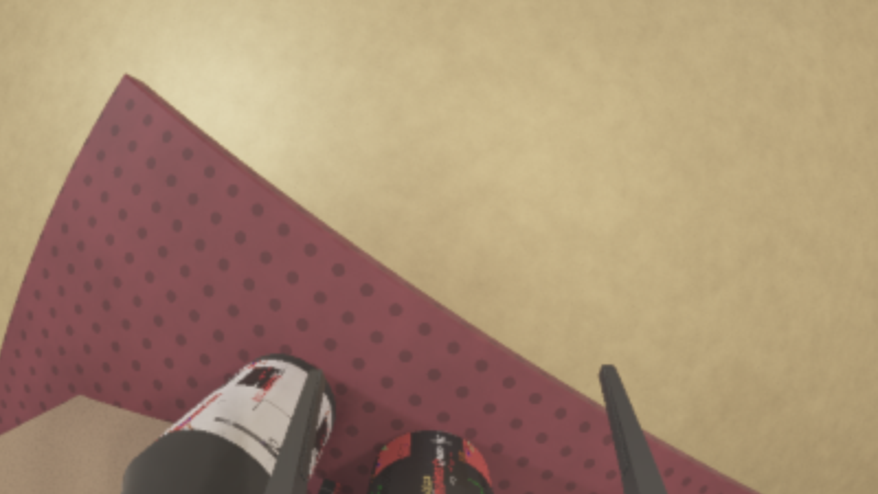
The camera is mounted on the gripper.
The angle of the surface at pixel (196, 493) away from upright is 28°.
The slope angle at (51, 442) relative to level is 90°.
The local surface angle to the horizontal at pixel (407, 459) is 90°.
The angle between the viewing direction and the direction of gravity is 4°.
